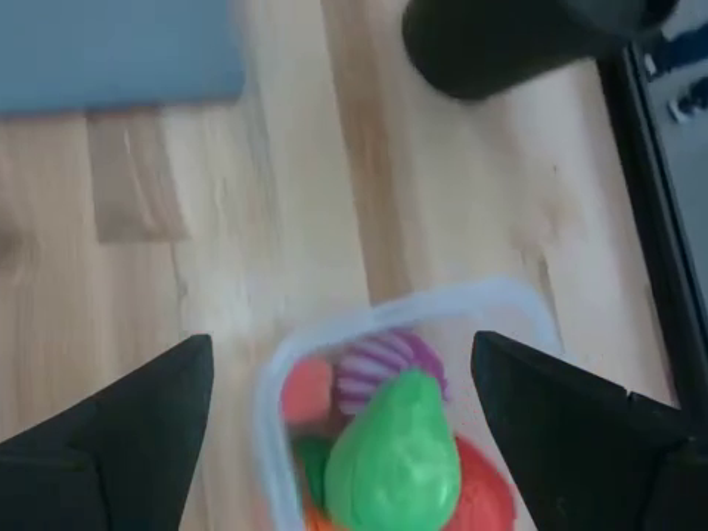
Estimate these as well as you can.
The lateral move that lines the hand up with the green toy pear seen at x=393, y=466 is 2.1 cm to the right.
The along-axis distance from the fingertips to the green toy pear seen at x=393, y=466 works out to 3.1 cm.
In the end effector frame, the vertical misalignment between the approach axis and the green toy pear seen at x=393, y=466 is 6.3 cm down.
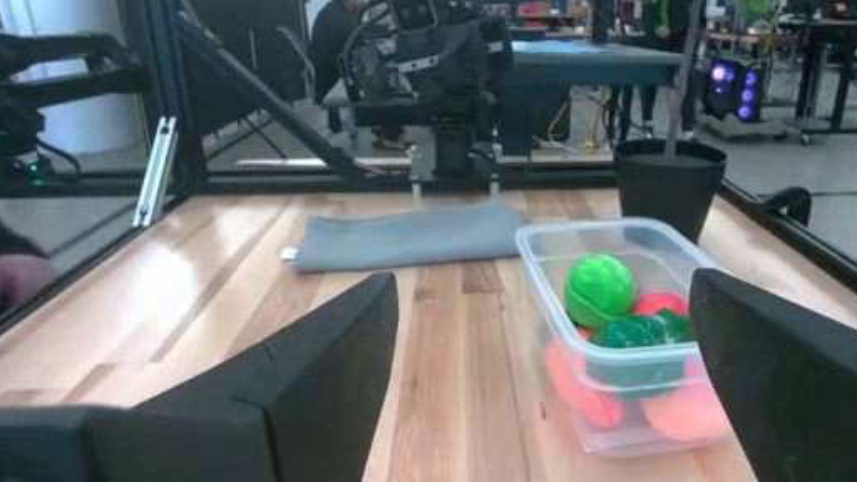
The lateral move that lines the hand up with the green fruit seen at x=601, y=285 is 6.0 cm to the right.
The along-axis distance from the fingertips to the green fruit seen at x=601, y=285 works out to 22.1 cm.
